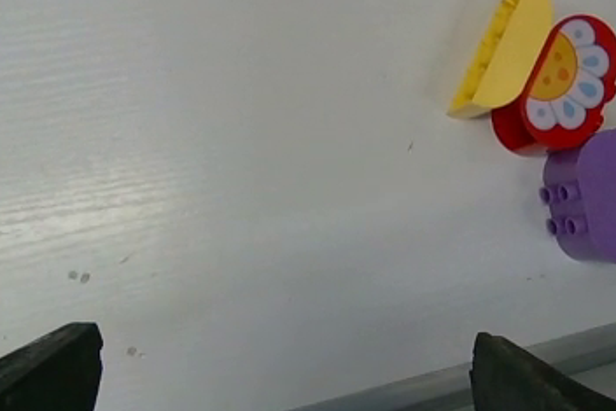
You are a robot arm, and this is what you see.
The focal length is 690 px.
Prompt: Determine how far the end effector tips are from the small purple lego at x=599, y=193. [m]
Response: 0.221

